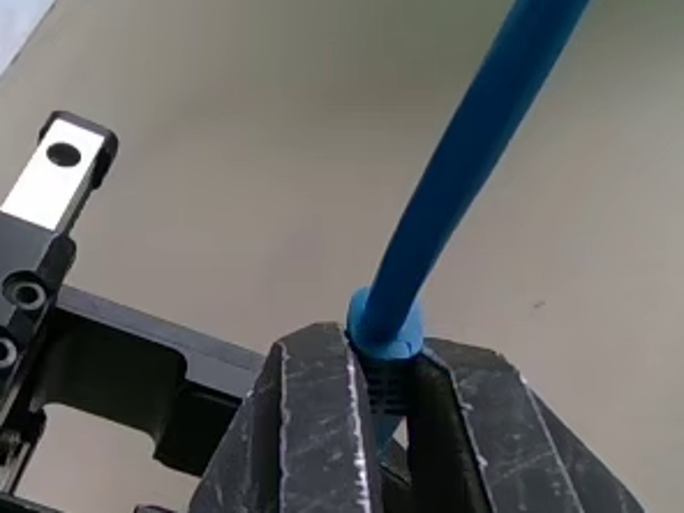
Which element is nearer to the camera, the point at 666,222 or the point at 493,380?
the point at 493,380

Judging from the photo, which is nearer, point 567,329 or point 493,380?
point 493,380

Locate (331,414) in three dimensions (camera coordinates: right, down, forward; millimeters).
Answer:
(-1, 14, 78)

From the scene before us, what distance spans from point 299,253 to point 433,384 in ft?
0.372

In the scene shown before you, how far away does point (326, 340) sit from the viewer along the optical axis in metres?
0.093

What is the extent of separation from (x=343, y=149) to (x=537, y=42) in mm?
140

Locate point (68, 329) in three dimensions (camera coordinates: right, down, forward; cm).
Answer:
(-4.1, 1.1, 13.7)

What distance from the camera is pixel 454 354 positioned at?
0.307 feet

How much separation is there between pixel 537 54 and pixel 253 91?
17.0 centimetres

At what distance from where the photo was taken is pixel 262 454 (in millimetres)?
74

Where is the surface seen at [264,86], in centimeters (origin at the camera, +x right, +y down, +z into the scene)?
(-2.0, -4.3, 23.7)

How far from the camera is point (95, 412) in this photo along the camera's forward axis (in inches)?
5.74

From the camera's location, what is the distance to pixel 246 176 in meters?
0.220

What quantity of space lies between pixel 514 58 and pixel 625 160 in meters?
0.117

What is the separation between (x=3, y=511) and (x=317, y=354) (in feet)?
0.190

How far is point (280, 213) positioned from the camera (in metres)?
0.209

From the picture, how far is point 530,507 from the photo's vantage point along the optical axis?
6.9 cm

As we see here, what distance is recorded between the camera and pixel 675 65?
7.65 inches

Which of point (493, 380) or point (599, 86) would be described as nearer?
point (493, 380)

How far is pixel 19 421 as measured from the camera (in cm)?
13.4
